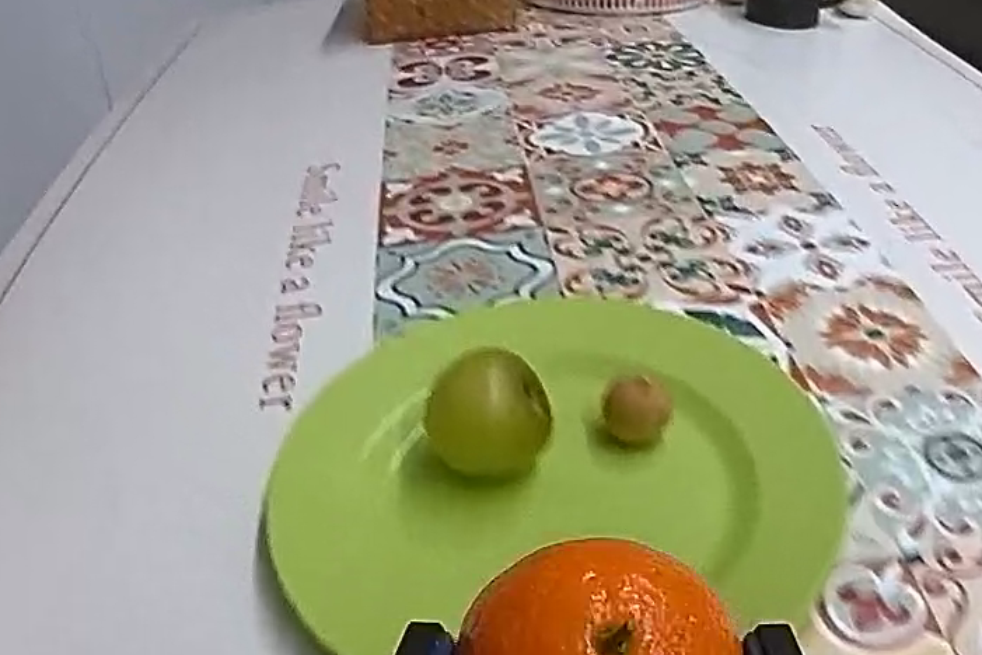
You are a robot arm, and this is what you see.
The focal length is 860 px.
To bring the green plate at x=377, y=540 over to the green apple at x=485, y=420, does the robot need to move it down or up in the image?
Up.
Is the green apple too wide for the robot's fingers, which open to 3 centimetres? Write 1 for yes and 0 for no.
1
